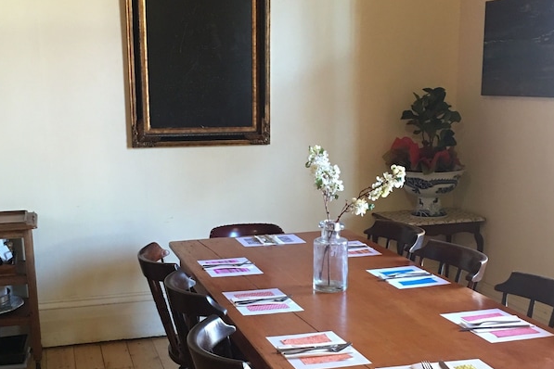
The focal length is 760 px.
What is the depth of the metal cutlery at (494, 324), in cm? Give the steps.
Endpoints: (460, 327), (528, 323)
Physical size ~ 20.9 cm
Size in pixels = sqrt((528 - 460)**2 + (327 - 323)**2) = 68 px
Depth = focal length * physical size / size in pixels = 760 * 20.9 / 68 = 233.6 cm
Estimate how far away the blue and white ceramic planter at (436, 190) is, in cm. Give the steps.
Endpoints: (403, 187), (456, 187)
Physical size ~ 31.7 cm
Size in pixels = 456 - 403 = 53 px
Depth = focal length * physical size / size in pixels = 760 * 31.7 / 53 = 454.6 cm
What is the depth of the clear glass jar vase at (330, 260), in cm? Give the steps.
Endpoints: (330, 220), (330, 293)
Physical size ~ 25.4 cm
Size in pixels = 293 - 220 = 73 px
Depth = focal length * physical size / size in pixels = 760 * 25.4 / 73 = 264.4 cm
